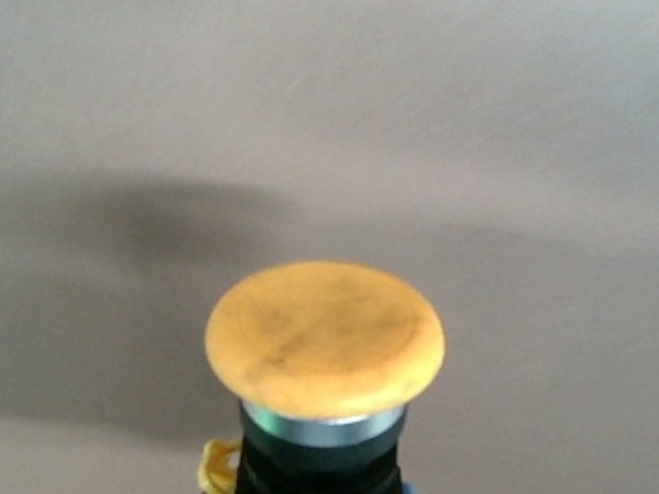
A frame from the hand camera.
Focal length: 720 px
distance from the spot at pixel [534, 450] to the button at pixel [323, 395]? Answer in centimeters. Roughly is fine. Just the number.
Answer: 13
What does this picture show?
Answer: A scuffed yellow, mushroom-shaped push button on a black and silver base stands out against a plain grayish surface.
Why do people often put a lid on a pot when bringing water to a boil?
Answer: A lid traps heat and steam, so the water boils faster.
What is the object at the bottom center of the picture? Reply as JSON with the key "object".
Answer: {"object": "yellow mushroom-shaped push button"}
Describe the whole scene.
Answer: A rounded yellow button top with dark smudges sits on a silver collar and a black body near the bottom of the view. A small yellow piece is visible beside the base on the left. The background is a plain gray-beige surface with soft, blurry shadows.
